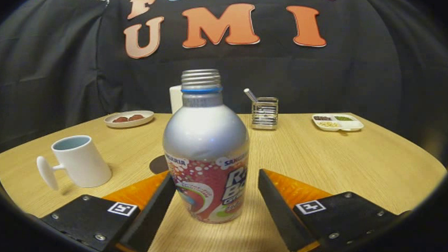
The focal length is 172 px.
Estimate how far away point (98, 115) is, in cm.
89.6
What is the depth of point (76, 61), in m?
0.757
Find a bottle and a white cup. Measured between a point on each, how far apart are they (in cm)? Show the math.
Bottle: at (206, 150), depth ≈ 11.5 cm
White cup: at (81, 161), depth ≈ 20.2 cm
Offset across the image ≈ 20.9 cm
Depth offset = 20.2 − 11.5 = 8.7 cm
Straight-line distance = √(offset across the image² + depth offset²) = √(20.9² + 8.7²) = 22.6 cm
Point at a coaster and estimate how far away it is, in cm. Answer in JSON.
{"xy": [159, 165], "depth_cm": 32.2}
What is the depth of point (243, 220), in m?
0.176
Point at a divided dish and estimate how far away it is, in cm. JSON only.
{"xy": [338, 122], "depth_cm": 45.4}
